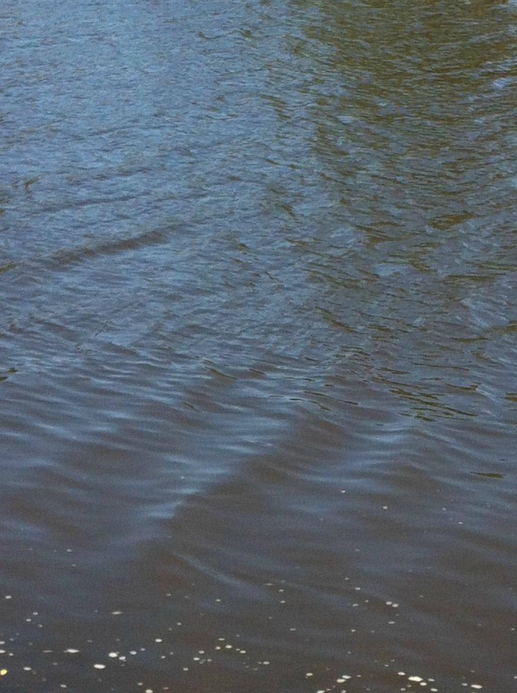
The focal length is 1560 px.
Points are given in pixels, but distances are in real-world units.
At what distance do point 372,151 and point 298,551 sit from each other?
33.9 ft

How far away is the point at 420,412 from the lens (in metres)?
10.8

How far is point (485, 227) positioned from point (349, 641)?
8.05 metres

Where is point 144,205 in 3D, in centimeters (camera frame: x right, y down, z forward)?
(-120, -149, 1676)

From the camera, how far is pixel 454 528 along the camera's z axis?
29.5 feet

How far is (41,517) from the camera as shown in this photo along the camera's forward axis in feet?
30.9

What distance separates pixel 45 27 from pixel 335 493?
20565 mm

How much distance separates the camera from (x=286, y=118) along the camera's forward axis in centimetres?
2050

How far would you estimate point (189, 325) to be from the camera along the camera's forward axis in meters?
12.9

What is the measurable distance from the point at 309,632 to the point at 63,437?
3211 millimetres

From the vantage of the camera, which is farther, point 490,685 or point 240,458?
point 240,458

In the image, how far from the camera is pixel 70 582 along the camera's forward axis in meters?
8.58

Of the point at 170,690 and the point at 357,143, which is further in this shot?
the point at 357,143

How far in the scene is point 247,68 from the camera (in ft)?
78.8

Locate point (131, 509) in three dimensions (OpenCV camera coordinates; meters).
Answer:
(-0.76, 0.98, 9.42)

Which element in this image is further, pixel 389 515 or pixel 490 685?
pixel 389 515

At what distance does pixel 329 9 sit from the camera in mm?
29107

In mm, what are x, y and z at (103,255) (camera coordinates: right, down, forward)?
(-1458, -854, 14936)

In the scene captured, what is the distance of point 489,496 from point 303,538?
123 cm

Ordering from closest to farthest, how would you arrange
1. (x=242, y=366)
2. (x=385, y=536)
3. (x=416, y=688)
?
(x=416, y=688), (x=385, y=536), (x=242, y=366)

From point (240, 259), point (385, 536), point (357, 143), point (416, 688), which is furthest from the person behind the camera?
point (357, 143)

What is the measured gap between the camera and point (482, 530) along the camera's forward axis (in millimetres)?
8924

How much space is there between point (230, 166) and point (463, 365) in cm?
718
